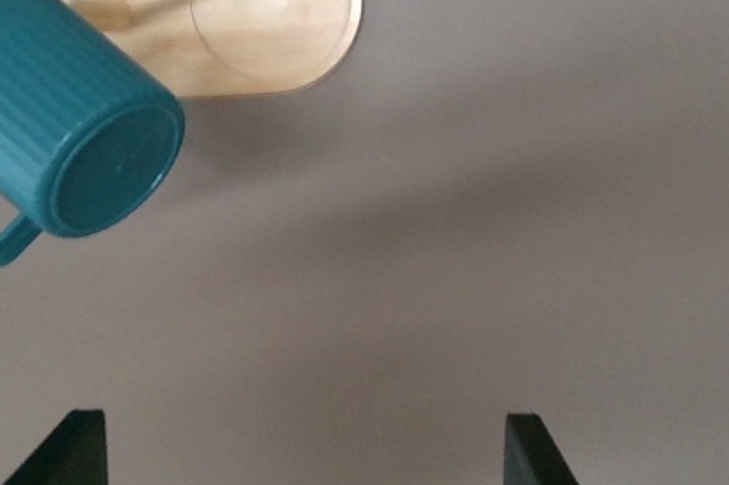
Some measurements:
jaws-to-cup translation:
Left 5 inches, then up 3 inches, then forward 4 inches
